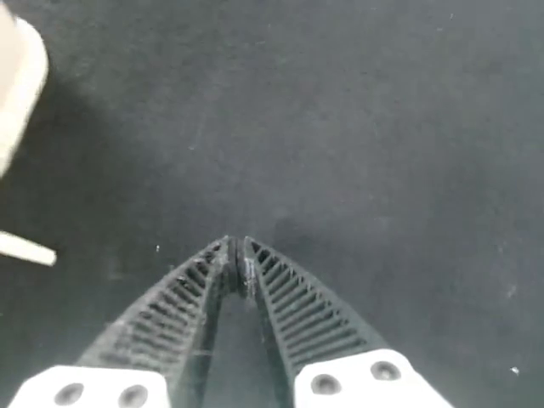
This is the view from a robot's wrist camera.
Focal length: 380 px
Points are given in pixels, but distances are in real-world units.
<question>How far is the spot at [405, 158] located from the spot at [493, 83]? No need to be exact.</question>
<answer>About 7cm</answer>
<question>How far is the spot at [45, 160] located from the spot at [201, 147]? No need to be exact.</question>
<answer>About 6cm</answer>
<question>How far is the spot at [297, 342] located from the spot at [283, 249]? No need to be exact.</question>
<answer>About 7cm</answer>
<question>The spot at [493, 83]: more than 34cm from the lens or not? (yes/no)</question>
<answer>No</answer>
